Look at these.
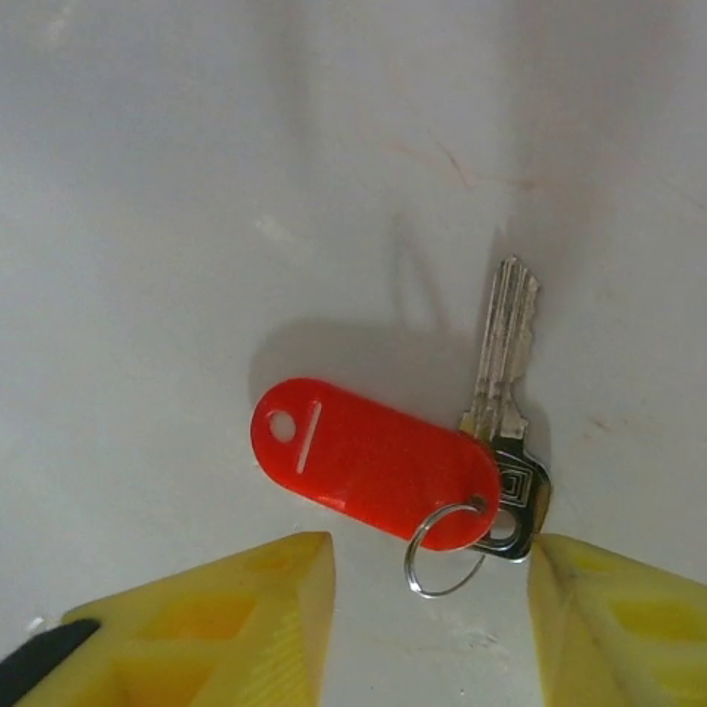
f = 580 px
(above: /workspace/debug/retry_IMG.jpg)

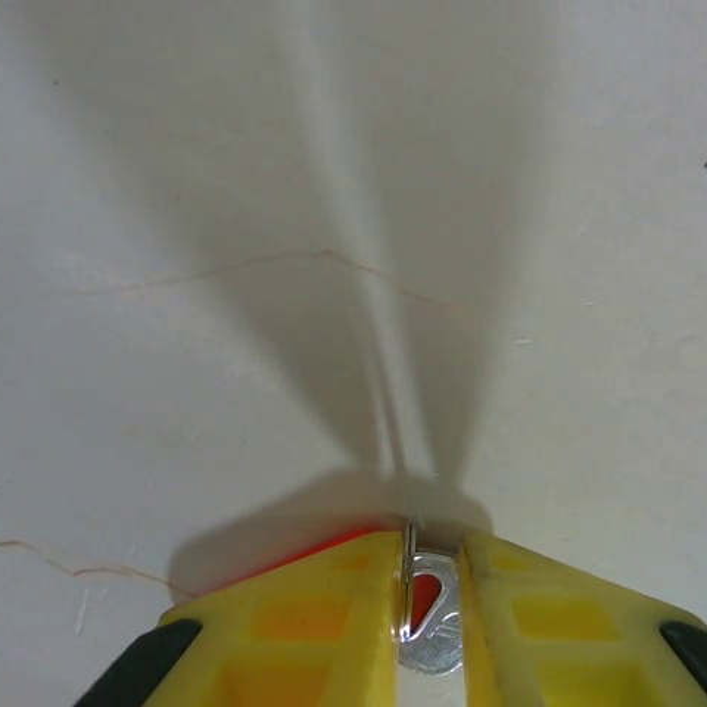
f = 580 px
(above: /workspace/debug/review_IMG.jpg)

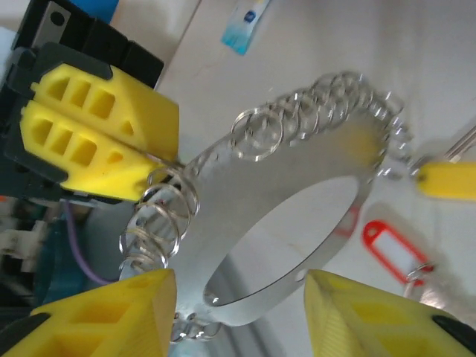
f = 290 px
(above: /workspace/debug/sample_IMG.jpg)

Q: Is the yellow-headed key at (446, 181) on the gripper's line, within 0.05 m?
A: no
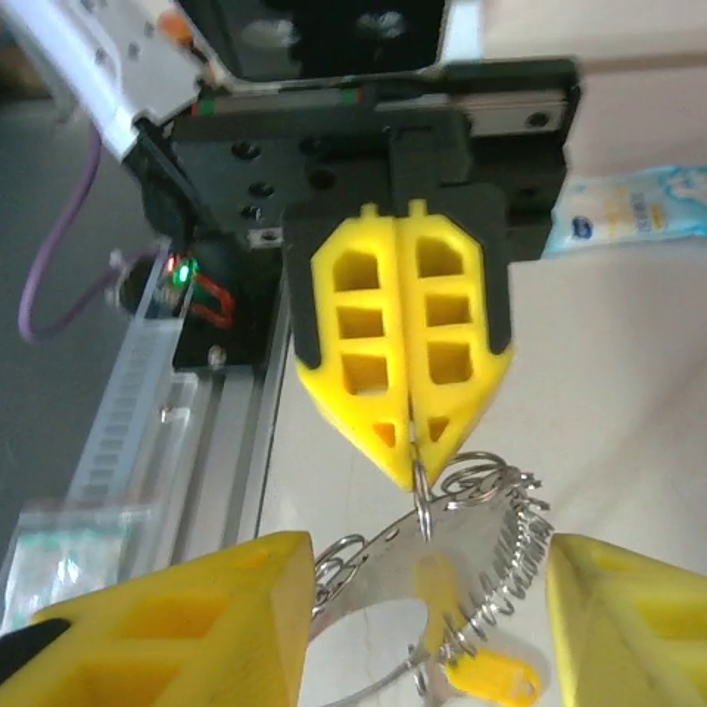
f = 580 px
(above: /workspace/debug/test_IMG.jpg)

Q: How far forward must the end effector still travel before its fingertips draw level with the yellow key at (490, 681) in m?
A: 0.121 m
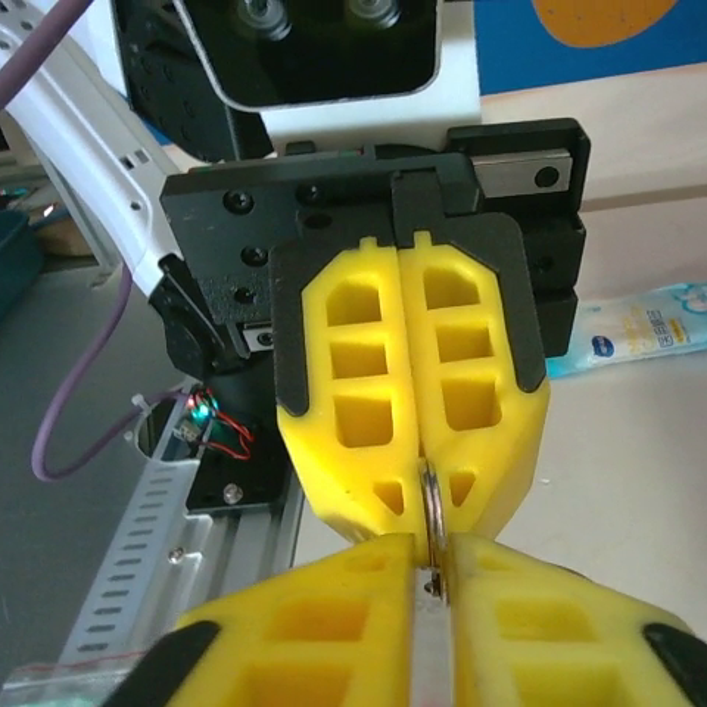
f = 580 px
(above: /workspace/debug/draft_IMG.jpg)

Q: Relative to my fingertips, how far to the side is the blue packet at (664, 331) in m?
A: 0.182 m to the right
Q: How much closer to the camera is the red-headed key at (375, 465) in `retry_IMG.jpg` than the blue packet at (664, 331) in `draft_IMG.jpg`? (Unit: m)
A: 0.345 m
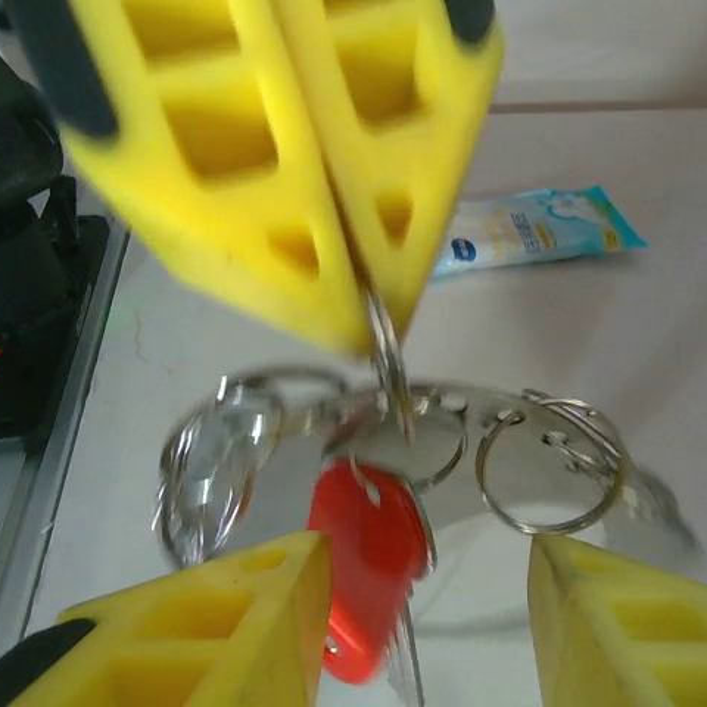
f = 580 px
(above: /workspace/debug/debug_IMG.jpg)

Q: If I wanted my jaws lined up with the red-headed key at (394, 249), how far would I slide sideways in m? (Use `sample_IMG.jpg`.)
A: 0.101 m to the right
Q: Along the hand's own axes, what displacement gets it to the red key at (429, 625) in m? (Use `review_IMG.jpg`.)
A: 0.000 m to the left / 0.016 m down / 0.000 m back
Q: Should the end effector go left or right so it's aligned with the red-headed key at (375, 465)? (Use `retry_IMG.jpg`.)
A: left
